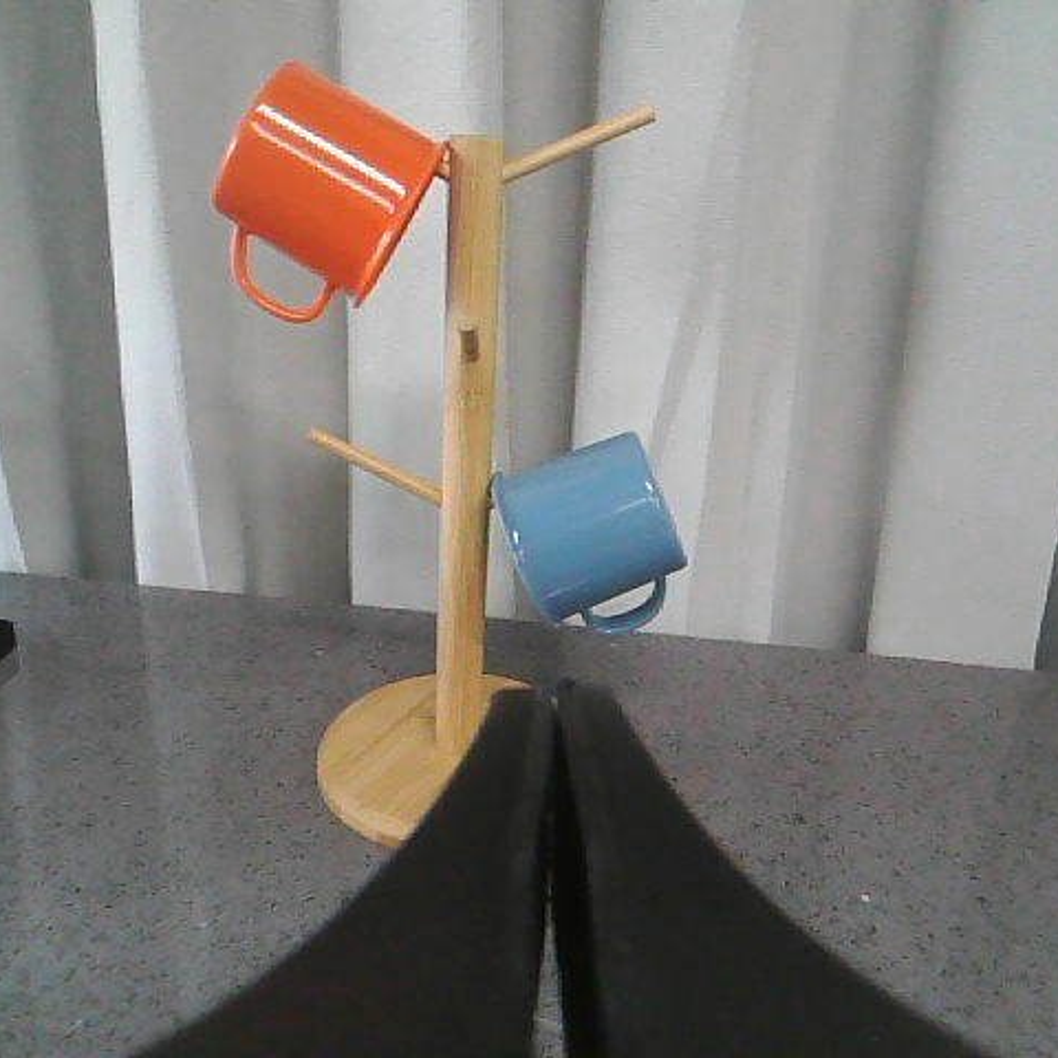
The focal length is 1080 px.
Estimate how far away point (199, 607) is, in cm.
66.4
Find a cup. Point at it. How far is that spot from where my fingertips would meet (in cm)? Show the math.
Where the fingertips would meet: pixel (578, 801), depth ≈ 11.7 cm
Cup: pixel (325, 177), depth ≈ 41.2 cm
Forward = object depth − fingertip depth = 41.2 − 11.7 = 29.5 cm
Right of the fingertips ≈ -8.8 cm
Down from the fingertips ≈ -15.5 cm
Distance = √(forward² + right² + down²) = √(29.5² + (-8.8)² + (-15.5)²) = 34.5 cm
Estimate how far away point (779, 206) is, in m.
0.56
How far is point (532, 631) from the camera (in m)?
0.66
